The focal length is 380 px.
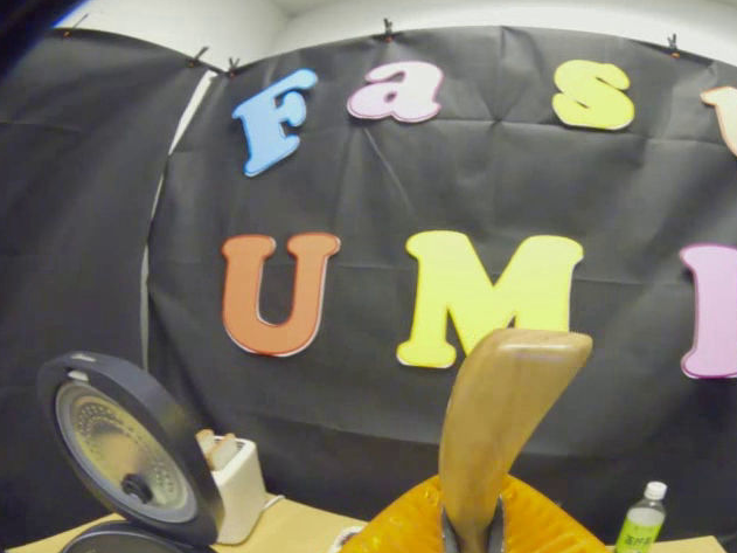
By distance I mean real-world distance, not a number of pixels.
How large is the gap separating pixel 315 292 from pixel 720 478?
3.304 feet

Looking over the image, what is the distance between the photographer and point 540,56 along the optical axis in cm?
73.8

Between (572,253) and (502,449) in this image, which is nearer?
(502,449)

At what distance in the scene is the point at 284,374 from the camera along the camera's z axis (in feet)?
2.523

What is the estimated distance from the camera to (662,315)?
539 mm

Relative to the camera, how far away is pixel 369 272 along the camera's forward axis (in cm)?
76.0

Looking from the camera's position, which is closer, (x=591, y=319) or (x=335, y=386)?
(x=591, y=319)

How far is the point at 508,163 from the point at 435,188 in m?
0.167

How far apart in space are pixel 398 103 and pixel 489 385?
89.2cm

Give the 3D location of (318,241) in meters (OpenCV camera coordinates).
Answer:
(-0.110, -0.086, 0.804)

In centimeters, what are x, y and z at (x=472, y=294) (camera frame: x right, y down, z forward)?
(19.6, 3.6, 69.2)

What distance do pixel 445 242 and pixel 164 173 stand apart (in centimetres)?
85.0

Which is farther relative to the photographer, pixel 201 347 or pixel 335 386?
pixel 201 347

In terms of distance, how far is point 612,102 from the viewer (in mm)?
666

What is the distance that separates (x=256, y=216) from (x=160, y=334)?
430 mm

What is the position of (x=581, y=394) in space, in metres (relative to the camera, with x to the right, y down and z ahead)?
(0.381, 0.240, 0.571)

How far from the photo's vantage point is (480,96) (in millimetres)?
766

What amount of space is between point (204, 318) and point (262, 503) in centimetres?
48.9

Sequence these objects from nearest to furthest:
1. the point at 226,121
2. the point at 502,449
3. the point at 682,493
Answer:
the point at 502,449
the point at 682,493
the point at 226,121

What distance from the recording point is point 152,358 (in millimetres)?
884

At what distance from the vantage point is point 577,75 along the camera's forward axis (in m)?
0.698

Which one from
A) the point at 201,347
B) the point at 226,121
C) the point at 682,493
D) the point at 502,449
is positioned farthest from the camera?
the point at 226,121

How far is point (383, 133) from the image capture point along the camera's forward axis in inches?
32.03
